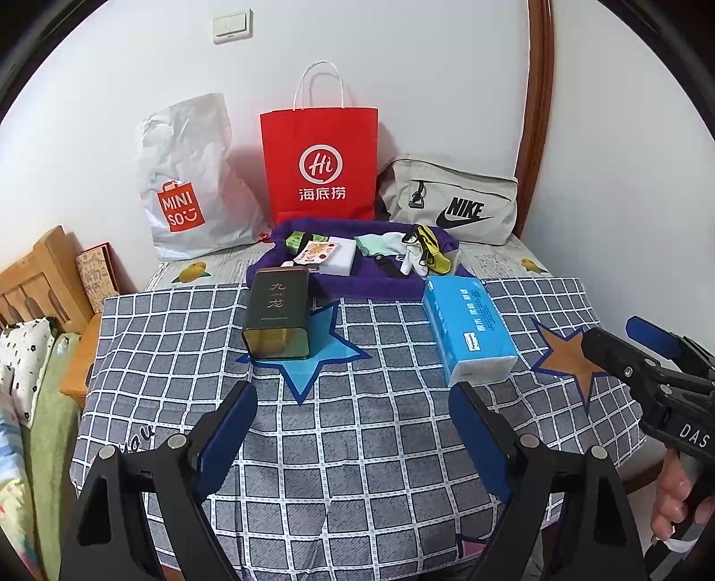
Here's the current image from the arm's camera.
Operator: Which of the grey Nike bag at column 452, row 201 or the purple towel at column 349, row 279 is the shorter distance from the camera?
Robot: purple towel
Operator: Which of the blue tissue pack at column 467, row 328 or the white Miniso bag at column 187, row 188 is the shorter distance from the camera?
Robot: blue tissue pack
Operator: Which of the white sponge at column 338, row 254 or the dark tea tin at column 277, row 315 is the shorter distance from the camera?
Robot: dark tea tin
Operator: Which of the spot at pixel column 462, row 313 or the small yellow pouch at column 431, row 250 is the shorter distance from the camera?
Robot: spot at pixel column 462, row 313
